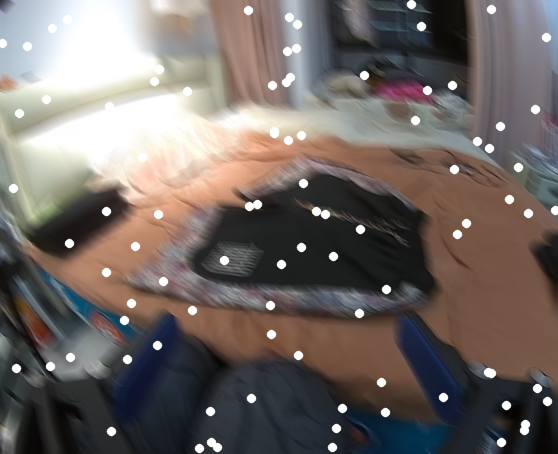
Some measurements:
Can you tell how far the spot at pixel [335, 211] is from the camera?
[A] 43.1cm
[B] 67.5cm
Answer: A
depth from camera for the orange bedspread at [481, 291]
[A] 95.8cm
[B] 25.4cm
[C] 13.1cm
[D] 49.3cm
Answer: B
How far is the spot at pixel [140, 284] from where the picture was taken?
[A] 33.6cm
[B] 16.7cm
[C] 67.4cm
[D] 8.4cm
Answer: A
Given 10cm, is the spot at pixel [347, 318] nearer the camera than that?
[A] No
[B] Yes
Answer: A
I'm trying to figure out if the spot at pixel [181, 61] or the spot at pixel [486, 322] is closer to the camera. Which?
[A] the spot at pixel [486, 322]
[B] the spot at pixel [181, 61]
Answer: A
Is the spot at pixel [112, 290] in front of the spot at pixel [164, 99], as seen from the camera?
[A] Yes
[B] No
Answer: A
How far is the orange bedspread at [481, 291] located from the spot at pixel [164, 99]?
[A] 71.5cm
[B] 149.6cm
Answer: B
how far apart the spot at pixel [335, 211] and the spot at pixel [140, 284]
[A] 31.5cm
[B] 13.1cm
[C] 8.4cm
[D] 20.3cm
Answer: A
